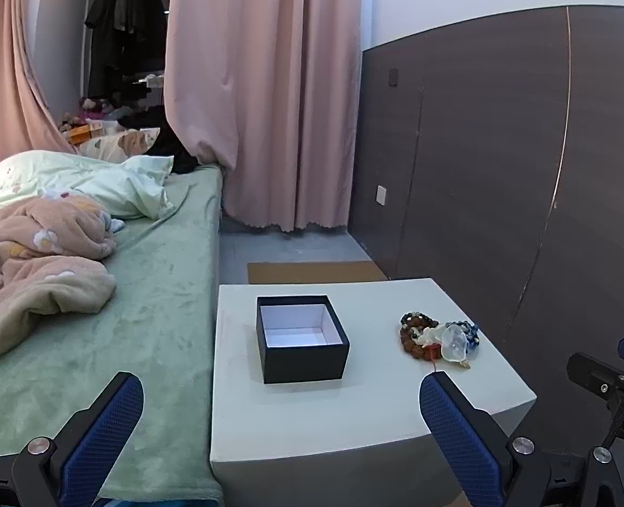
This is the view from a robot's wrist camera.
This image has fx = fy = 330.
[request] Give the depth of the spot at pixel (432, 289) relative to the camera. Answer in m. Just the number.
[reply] 0.648
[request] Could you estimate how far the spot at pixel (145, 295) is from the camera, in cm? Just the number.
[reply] 53.3
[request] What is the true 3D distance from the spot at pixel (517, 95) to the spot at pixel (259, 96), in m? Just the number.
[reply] 1.312
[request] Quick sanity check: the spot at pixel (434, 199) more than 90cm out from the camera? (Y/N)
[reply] Y
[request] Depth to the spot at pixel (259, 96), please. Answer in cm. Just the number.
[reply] 164.4
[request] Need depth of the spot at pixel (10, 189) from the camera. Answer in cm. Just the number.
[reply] 108.2
